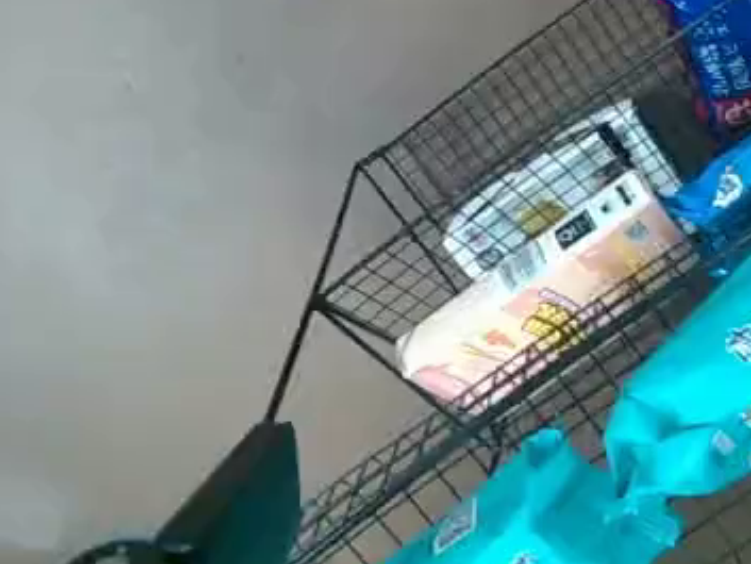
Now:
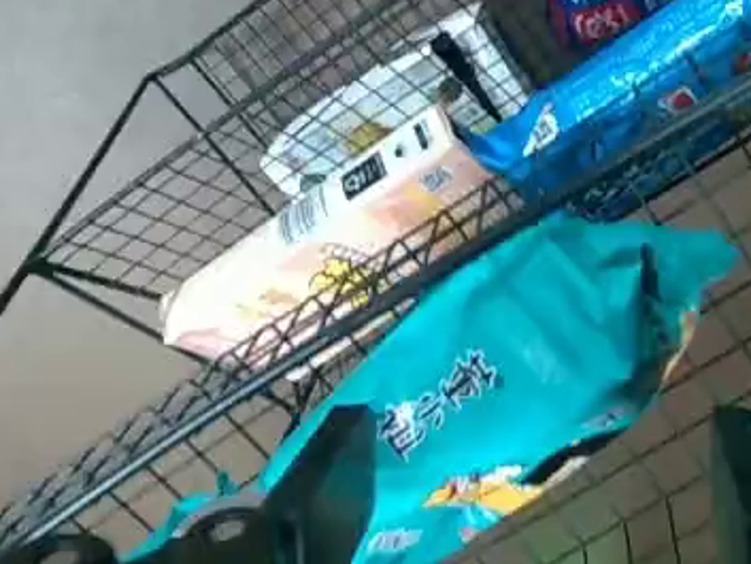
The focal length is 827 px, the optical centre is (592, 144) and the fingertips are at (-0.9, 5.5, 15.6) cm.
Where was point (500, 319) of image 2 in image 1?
out of view
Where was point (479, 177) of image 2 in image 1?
[670, 232]
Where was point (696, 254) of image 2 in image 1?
out of view
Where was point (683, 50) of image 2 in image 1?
out of view
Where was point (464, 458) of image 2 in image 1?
out of view
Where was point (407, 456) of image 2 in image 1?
out of view
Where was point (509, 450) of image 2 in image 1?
out of view
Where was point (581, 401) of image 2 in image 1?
out of view
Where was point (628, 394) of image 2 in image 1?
out of view
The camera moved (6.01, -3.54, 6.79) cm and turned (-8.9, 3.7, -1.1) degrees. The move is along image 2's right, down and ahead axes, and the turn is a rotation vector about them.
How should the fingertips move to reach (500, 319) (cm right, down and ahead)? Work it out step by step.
In image 1: out of view, so can't triangulate
Depth ≈ 15.0 cm
Right of the camera = (x − centre x) × depth ÷ focal length = (500 − 592) × 15.0 ÷ 827 = -1.7 cm
Down from the camera = (y − centre y) × depth ÷ focal length = (319 − 144) × 15.0 ÷ 827 = 3.2 cm
Offset = (right, down, depth) − fingertips = (-1.7, 3.2, 15.0) − (-0.9, 5.5, 15.6) = (-0.8, -2.3, -0.6) cm
Between the fingers? no
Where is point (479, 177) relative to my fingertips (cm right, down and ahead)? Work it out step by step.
In image 1: (670, 232)
Lens distortion: small
Corrected for the turn = (670, 232) rotated by (8.9, -3.7, 1.1) degrees = (616, 104)
Disparity in x = 616 − 479 = 137 px
Pixels from centre = 616 − 592 = 24 px
Depth = (focal length × move right − pixels from centre × move ahead) ÷ disparity = (827 × 6.01 − 24 × 6.79) ÷ 137 = (4970.27 − 162.96) ÷ 137 = 4807.31 ÷ 137 = 35.1 cm
Right of the camera = (x − centre x) × depth ÷ focal length = (479 − 592) × 35.1 ÷ 827 = -4.8 cm
Down from the camera = (y − centre y) × depth ÷ focal length = (177 − 144) × 35.1 ÷ 827 = 1.4 cm
Offset = (right, down, depth) − fingertips = (-4.8, 1.4, 35.1) − (-0.9, 5.5, 15.6) = (-3.9, -4.1, 19.5) cm
Between the fingers? no
